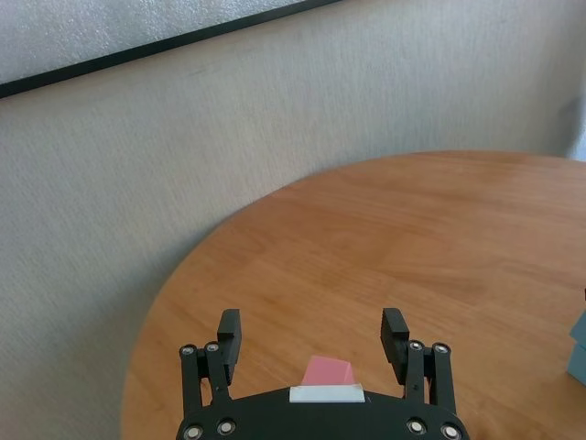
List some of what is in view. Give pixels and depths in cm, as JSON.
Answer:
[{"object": "pink block", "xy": [328, 371], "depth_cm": 25.6}]

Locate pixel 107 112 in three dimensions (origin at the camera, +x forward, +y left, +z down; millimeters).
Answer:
(416, 211, -130)

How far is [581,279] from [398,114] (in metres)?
0.448

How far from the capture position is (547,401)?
0.773ft

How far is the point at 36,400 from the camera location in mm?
491

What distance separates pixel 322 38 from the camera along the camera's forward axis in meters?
0.534

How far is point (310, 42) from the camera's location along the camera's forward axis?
52.5 centimetres

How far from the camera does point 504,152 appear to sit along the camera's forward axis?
51.9 cm

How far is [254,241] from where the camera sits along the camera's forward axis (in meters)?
0.477

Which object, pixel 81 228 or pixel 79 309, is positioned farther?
pixel 79 309

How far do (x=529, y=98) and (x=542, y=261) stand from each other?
29.95 inches

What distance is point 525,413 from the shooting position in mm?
232

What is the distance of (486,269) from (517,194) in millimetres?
145

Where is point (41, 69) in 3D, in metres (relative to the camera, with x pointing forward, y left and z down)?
(0.359, 0.249, -0.156)

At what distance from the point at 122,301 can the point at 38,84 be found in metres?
0.292

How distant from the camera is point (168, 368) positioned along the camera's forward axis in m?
0.329

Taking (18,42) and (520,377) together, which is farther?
(18,42)

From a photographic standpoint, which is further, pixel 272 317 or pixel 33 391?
pixel 33 391
